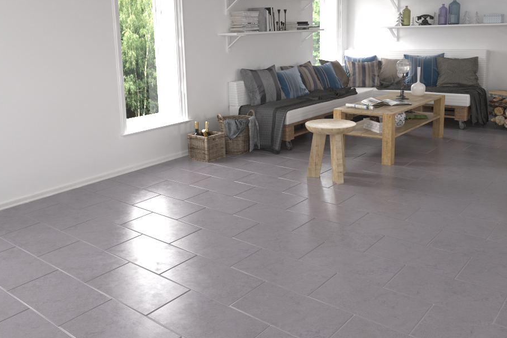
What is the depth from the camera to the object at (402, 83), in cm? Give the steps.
Edge pixels: (401, 71), (401, 99)
Physical size across the view ≈ 31.9 cm
Size in the image = 99 − 71 = 28 px
Focal length ≈ 500 px
Depth = focal length × physical size / size in the image = 500 × 31.9 / 28 = 569.6 cm
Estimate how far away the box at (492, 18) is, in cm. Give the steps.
Edge pixels: (483, 19), (504, 18)
Physical size across the view ≈ 25.6 cm
Size in the image = √((504 − 483)² + (19 − 18)²) = 21 px
Depth = focal length × physical size / size in the image = 500 × 25.6 / 21 = 609.5 cm
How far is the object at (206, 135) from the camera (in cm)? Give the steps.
Edge pixels: (205, 122), (207, 152)
Physical size across the view ≈ 31.3 cm
Size in the image = √((207 − 205)² + (152 − 122)²) = 30 px
Depth = focal length × physical size / size in the image = 500 × 31.3 / 30 = 521.7 cm
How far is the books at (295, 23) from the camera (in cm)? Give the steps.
Edge pixels: (285, 23), (308, 23)
Physical size across the view ≈ 30.0 cm
Size in the image = 308 − 285 = 23 px
Depth = focal length × physical size / size in the image = 500 × 30.0 / 23 = 652.2 cm
